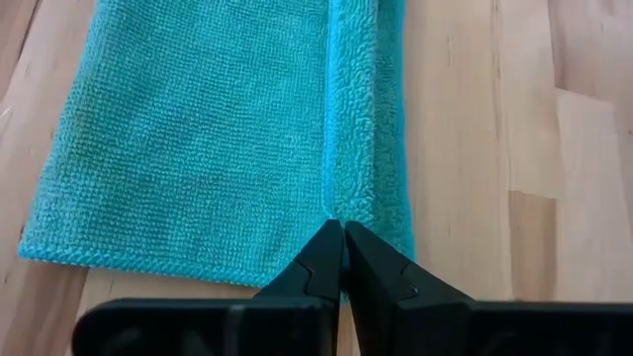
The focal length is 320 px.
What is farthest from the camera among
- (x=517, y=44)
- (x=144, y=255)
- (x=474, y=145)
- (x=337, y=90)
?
(x=517, y=44)

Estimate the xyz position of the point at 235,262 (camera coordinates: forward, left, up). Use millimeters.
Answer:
(124, 32, -32)

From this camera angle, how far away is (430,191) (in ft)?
0.512

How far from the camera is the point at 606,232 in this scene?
17.6cm

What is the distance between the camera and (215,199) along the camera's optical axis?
0.128 metres

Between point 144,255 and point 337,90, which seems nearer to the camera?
point 144,255

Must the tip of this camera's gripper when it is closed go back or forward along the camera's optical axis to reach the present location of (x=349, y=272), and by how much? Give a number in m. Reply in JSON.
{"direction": "back", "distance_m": 0.020}

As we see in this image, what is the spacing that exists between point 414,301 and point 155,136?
0.114 metres

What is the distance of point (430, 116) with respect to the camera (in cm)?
16.6

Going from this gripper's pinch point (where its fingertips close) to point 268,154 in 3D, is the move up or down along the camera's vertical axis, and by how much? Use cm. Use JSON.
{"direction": "up", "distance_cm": 3.0}

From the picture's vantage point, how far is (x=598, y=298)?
16.5cm

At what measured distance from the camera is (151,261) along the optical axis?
0.380 ft

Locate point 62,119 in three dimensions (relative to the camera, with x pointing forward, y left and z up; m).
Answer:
(0.116, 0.094, 0.023)

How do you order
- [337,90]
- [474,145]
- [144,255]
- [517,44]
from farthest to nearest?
[517,44] > [474,145] > [337,90] > [144,255]

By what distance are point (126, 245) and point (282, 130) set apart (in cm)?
7.6

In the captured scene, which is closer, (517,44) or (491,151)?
(491,151)

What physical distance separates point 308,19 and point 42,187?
0.133 metres

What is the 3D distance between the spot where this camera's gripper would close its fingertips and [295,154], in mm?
49

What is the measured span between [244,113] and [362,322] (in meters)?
0.099

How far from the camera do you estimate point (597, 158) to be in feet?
0.616

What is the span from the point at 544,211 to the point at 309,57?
0.147m

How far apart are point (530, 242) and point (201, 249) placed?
0.159 meters

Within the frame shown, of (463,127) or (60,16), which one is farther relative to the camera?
(463,127)

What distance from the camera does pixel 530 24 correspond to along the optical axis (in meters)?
0.201

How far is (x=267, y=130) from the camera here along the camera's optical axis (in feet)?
0.463

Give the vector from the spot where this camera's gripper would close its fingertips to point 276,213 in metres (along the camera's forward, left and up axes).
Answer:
(0.024, 0.028, 0.006)

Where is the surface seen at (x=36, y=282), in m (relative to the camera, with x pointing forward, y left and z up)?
(0.110, 0.098, -0.035)
